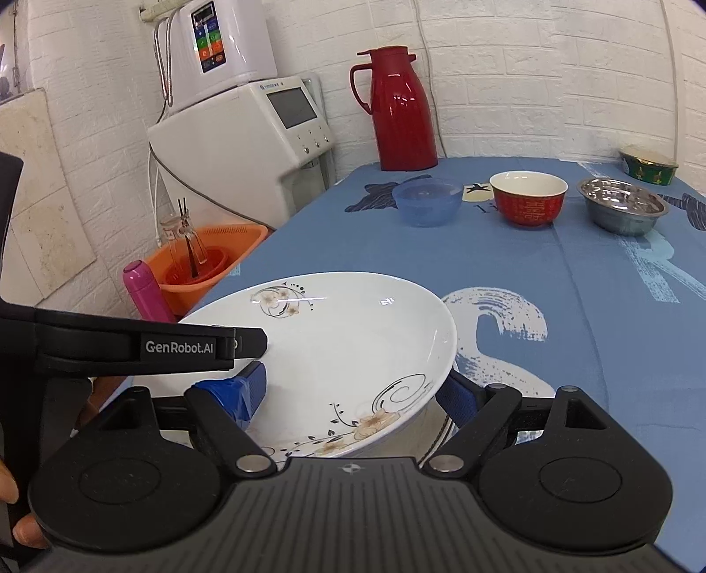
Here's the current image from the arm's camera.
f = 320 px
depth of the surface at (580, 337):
21.8 cm
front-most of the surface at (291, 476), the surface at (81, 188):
The surface at (291, 476)
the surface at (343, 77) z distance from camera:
72.6 cm
